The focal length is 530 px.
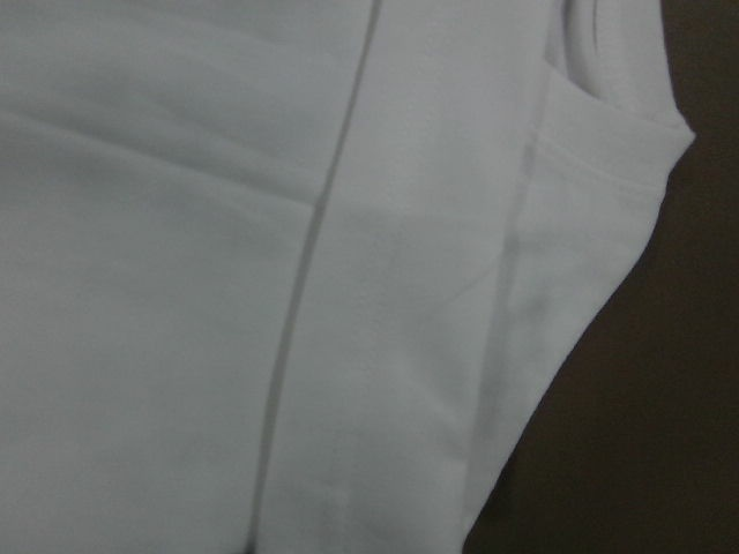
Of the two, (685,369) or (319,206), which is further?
(685,369)

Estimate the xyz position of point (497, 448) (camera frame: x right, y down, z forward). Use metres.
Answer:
(0.038, 0.053, 0.163)

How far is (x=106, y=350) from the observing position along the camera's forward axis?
0.444 ft

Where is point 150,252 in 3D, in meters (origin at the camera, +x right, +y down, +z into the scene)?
(-0.057, -0.006, 0.139)

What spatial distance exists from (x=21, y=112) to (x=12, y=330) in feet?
0.177

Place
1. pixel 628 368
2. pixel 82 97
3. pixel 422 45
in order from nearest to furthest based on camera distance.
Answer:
pixel 82 97 → pixel 422 45 → pixel 628 368

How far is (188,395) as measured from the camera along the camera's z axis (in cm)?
14.0

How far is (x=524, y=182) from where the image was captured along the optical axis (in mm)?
167

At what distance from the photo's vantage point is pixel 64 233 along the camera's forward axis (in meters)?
0.134

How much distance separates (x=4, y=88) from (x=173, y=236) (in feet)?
0.175

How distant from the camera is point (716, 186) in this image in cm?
19.1

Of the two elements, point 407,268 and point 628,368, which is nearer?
point 407,268

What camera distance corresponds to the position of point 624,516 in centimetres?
17.7

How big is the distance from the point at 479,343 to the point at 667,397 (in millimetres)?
76

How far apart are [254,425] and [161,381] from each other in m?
0.027

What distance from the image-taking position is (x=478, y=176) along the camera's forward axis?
162 mm

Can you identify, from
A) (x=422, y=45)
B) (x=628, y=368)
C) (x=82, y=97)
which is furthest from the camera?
(x=628, y=368)

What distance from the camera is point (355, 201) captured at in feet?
0.500

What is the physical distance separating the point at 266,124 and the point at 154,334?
0.064 m

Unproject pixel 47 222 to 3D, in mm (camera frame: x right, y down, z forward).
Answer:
(-80, -13, 133)

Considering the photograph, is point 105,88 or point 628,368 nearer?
point 105,88

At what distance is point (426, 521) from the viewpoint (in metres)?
0.155
